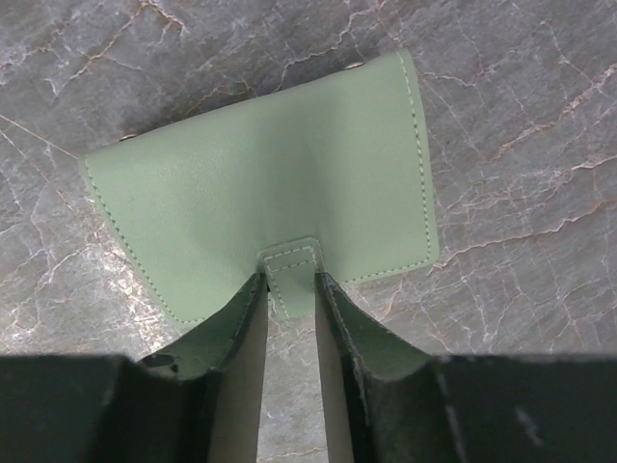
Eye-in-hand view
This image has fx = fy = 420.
- Distance of the surface at (562, 65) from the lens?
- ~6.2 inches
- Distance of the surface at (196, 270) from the lens?
- ~5.9 inches
- Distance of the surface at (130, 293) from the lens?
- ~6.4 inches
- Distance of the surface at (403, 235) from the lens?
- ~6.2 inches
- Distance of the surface at (173, 347) from the lens?
- ~3.2 inches
